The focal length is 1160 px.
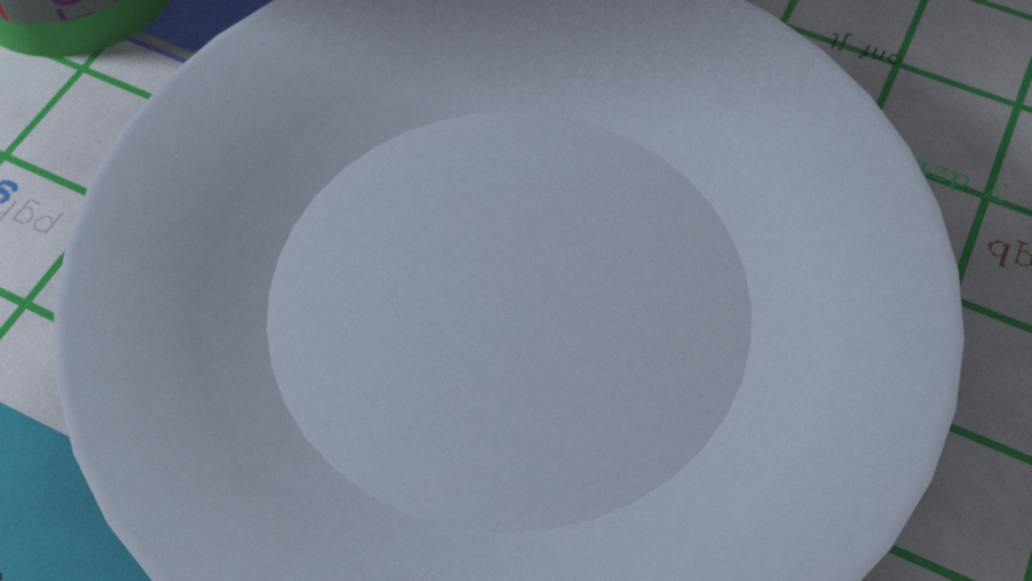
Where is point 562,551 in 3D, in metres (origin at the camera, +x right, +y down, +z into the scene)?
(0.011, 0.062, 0.274)

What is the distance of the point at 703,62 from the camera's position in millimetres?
340

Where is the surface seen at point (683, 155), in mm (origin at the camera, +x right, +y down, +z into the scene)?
(49, -39, 335)

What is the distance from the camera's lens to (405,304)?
31.1 centimetres

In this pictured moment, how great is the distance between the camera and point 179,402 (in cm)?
28.6

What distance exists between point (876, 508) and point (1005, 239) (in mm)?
107

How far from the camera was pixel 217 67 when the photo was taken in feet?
1.082

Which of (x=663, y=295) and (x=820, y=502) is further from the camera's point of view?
(x=663, y=295)

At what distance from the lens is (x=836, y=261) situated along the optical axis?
308 millimetres

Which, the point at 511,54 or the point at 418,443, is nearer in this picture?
the point at 418,443

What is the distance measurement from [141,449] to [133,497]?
1.4 cm

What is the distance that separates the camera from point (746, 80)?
33.5 cm

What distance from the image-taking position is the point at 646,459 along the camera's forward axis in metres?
0.288

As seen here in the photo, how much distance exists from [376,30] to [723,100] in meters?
0.105

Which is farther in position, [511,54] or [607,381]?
[511,54]

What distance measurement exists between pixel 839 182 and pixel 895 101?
53 mm

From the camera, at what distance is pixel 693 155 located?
33.4cm
